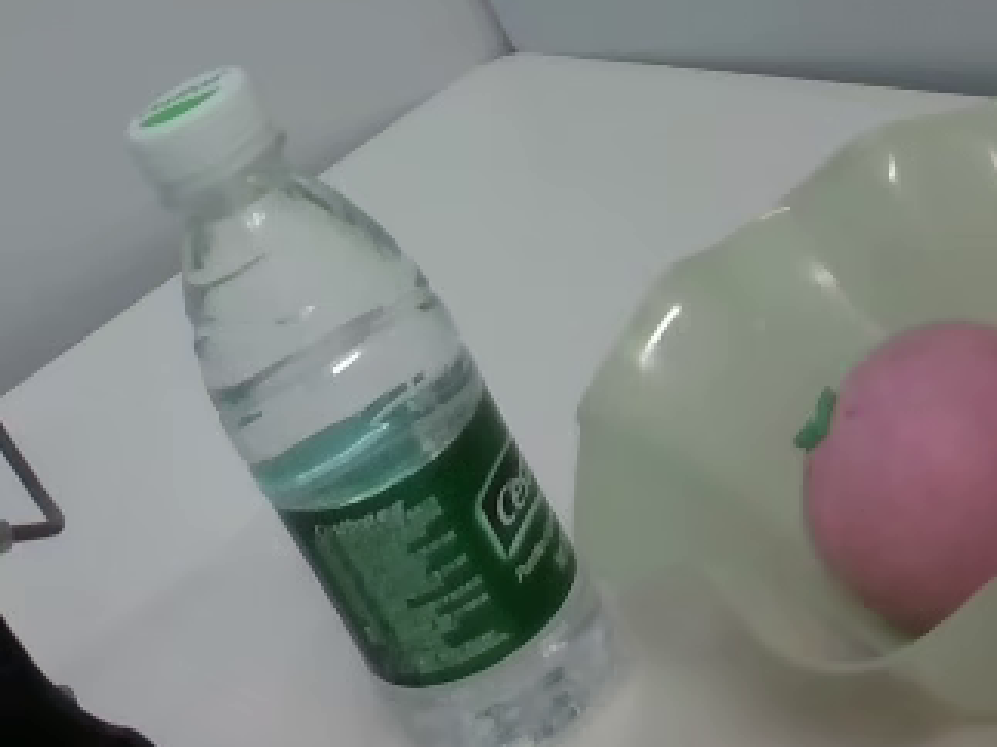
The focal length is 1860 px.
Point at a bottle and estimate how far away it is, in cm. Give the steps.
Position in the image: (356, 408)
Endpoints: (182, 84), (536, 742)
Size in the image = sqrt((536 - 182)^2 + (742 - 84)^2) = 747 px
True size: about 18.1 cm
Depth = focal length * true size / size in the image = 1860 * 18.1 / 747 = 45.1 cm
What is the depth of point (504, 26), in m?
0.92
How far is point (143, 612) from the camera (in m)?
0.61
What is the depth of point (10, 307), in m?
0.88
